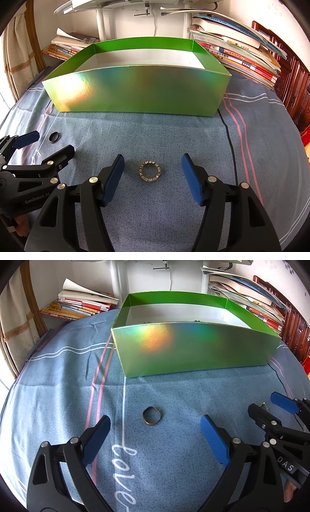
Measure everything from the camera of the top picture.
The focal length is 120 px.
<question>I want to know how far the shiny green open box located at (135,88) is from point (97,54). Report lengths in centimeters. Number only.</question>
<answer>25.1</answer>
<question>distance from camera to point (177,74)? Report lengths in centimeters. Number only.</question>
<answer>11.6</answer>
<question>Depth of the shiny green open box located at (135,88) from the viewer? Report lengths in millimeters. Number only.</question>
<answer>135</answer>
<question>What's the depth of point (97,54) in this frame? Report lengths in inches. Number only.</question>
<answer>10.6</answer>
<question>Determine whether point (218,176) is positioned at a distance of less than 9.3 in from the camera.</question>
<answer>Yes</answer>
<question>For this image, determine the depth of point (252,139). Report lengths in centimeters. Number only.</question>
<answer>13.5</answer>
